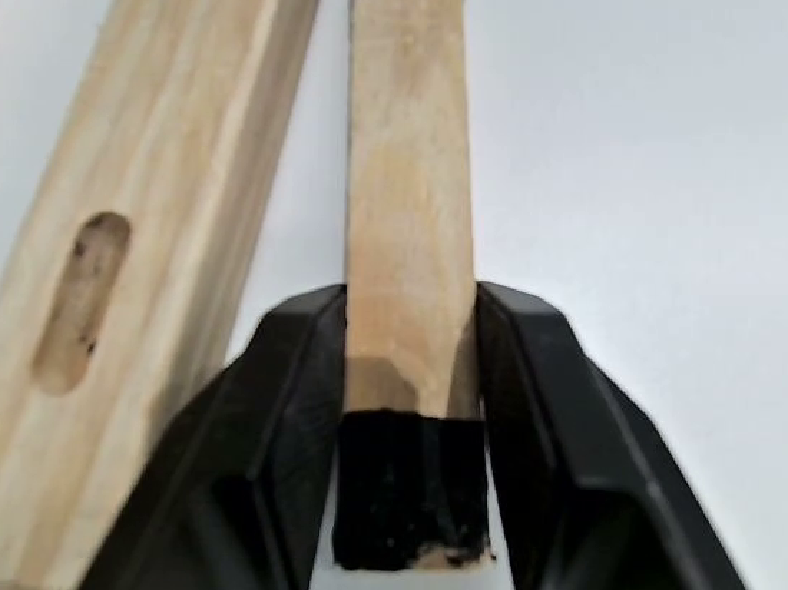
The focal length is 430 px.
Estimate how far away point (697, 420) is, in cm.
8.7
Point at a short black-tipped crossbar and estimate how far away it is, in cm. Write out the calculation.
Pixel: (410, 188)
Endpoints: (346, 247), (472, 241)
Size in pixels = sqrt((472 - 346)**2 + (247 - 241)**2) = 126 px
Physical size ~ 2.7 cm
Distance from the camera = focal length * physical size / size in pixels = 430 * 2.7 / 126 = 9.2 cm
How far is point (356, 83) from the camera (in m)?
0.104
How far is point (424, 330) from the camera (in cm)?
8.9
